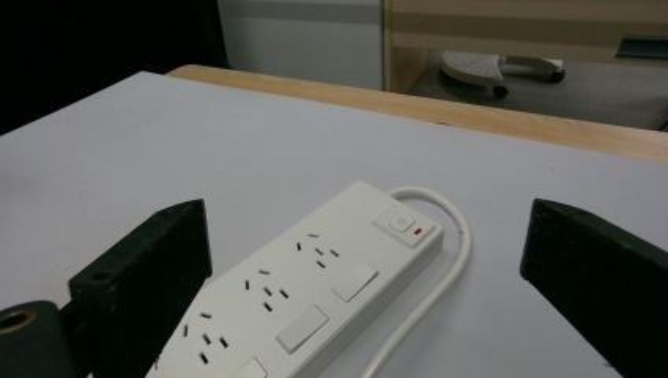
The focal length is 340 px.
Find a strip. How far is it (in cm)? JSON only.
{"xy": [315, 290], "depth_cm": 21.3}
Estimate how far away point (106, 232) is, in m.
0.307
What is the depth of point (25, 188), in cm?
37.6
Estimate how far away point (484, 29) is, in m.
1.194
